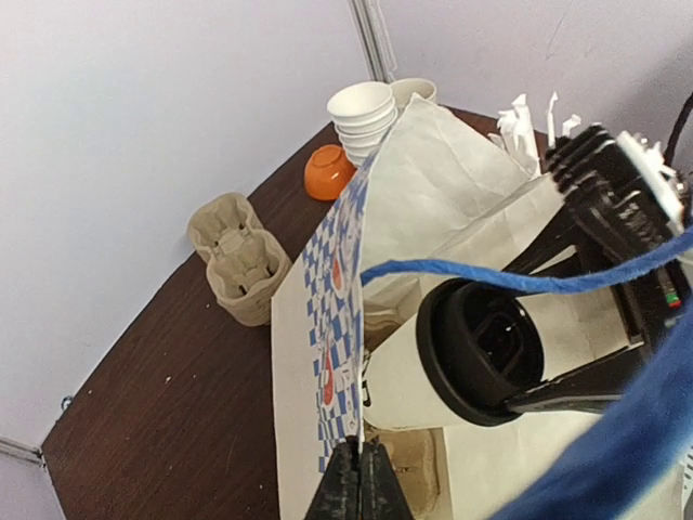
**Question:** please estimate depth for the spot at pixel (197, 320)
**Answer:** 0.559 meters or so.

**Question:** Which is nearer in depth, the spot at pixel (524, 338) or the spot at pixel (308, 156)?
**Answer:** The spot at pixel (524, 338) is nearer.

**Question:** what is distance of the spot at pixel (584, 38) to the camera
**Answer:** Roughly 0.440 meters from the viewpoint.

